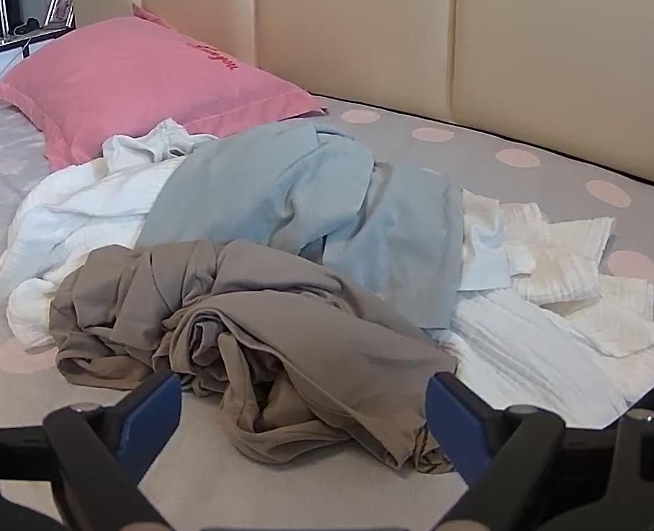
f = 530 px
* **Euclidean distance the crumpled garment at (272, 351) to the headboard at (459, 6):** 29.5 in
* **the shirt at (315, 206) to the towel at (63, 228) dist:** 9.3 in
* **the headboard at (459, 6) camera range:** 32.4 in
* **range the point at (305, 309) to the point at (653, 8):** 27.3 in
